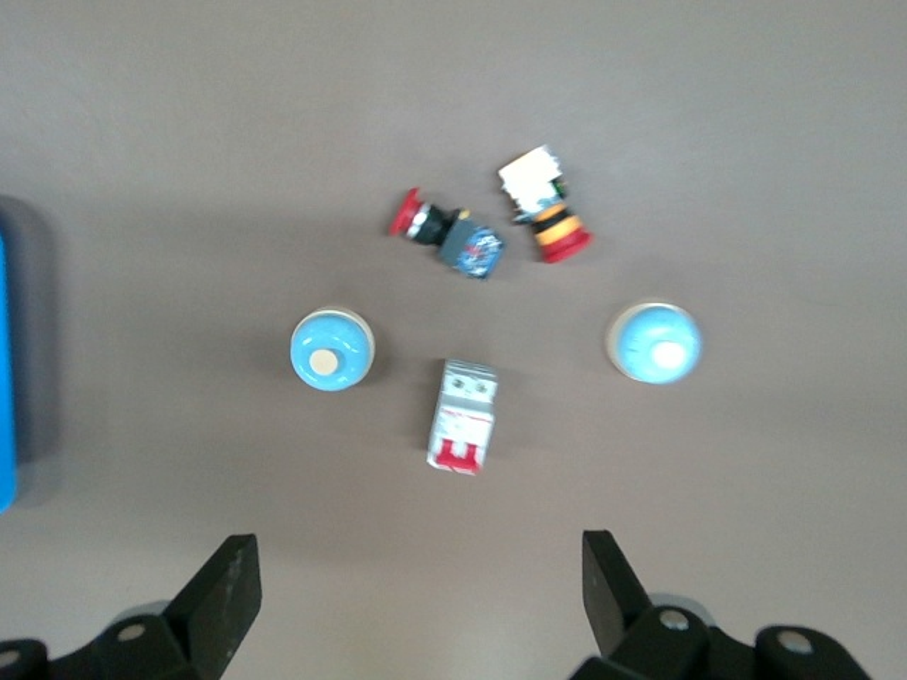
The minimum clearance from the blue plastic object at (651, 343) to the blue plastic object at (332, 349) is 18.0 centimeters.
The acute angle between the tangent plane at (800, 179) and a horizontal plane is 0°.
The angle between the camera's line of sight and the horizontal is 74°.
